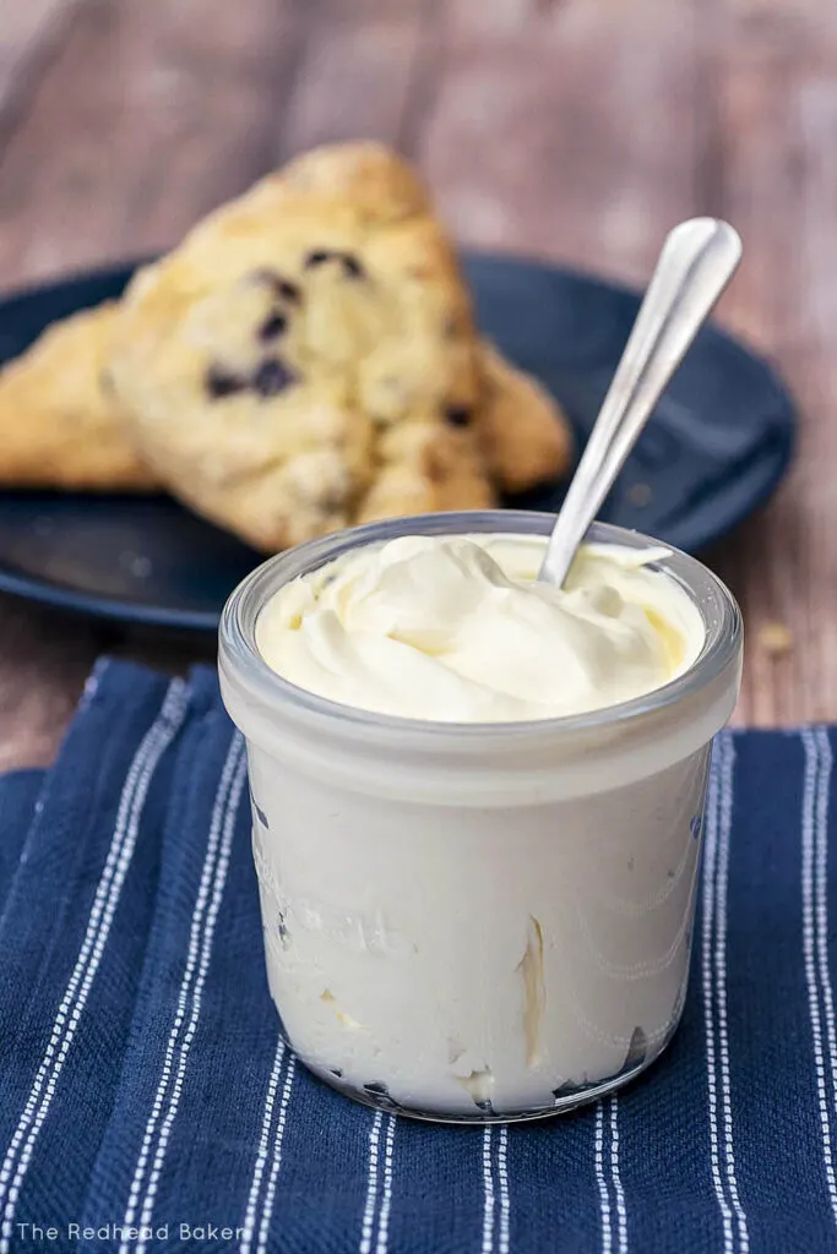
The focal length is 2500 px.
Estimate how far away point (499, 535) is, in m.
0.400
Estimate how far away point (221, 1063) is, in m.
0.383
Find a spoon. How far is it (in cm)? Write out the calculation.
Pixel: (643, 371)
Edge pixels: (545, 582), (717, 221)
Span in pixels = √((717 - 545)² + (582 - 221)²) = 400 px
Real span ≈ 6.6 cm
Depth = focal length × real span / span in pixels = 2500 × 6.6 / 400 = 41.2 cm
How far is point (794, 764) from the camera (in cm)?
45.6
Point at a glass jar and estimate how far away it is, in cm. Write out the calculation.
Pixel: (476, 867)
Edge pixels: (440, 516), (501, 1117)
Span in pixels = √((501 - 440)² + (1117 - 516)²) = 604 px
Real span ≈ 8.7 cm
Depth = focal length × real span / span in pixels = 2500 × 8.7 / 604 = 36.0 cm
